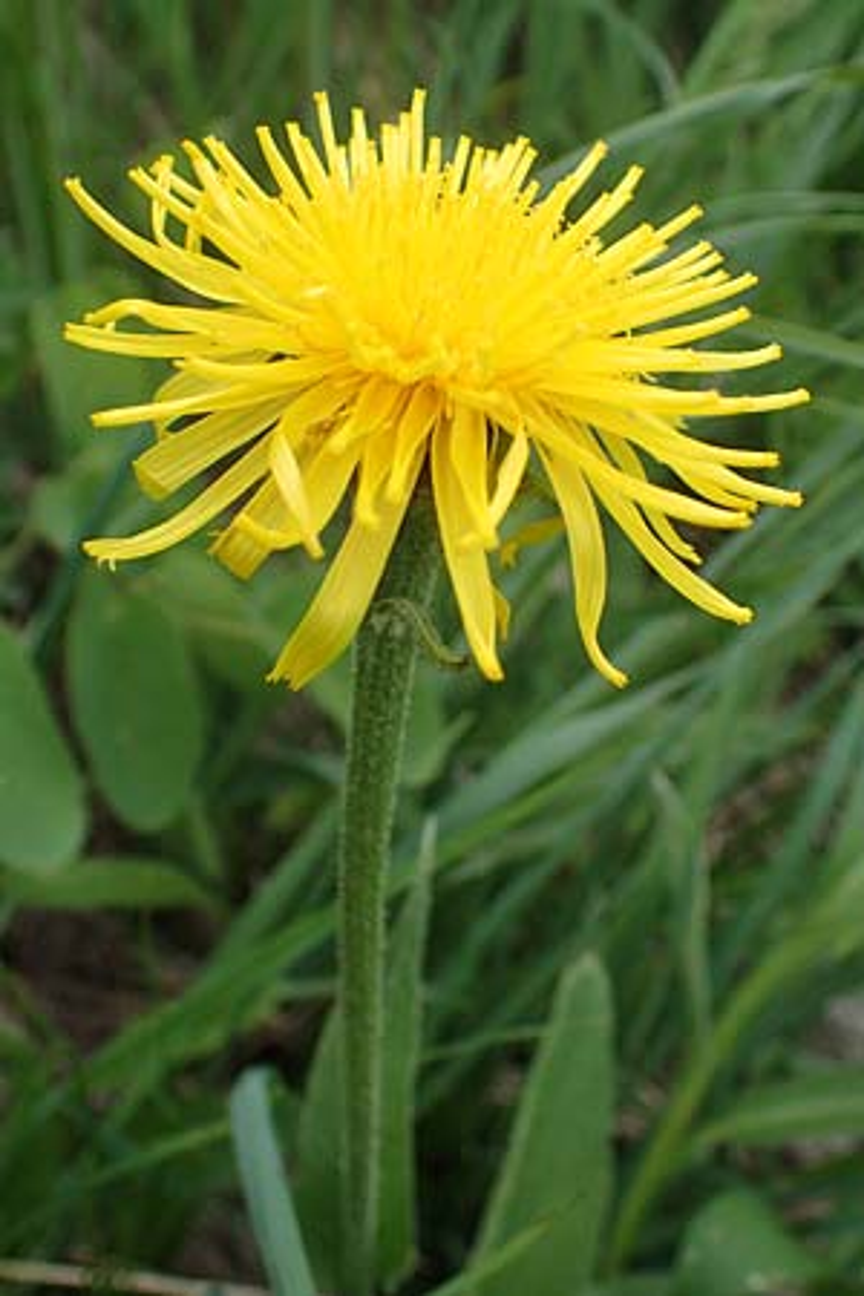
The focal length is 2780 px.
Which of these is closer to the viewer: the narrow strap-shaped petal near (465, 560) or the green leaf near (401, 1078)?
narrow strap-shaped petal
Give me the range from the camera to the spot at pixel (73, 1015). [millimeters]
332
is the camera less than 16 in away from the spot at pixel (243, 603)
Yes.
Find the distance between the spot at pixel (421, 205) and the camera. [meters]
0.212
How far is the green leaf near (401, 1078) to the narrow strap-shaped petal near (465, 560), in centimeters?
7.9
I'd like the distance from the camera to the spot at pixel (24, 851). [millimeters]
265
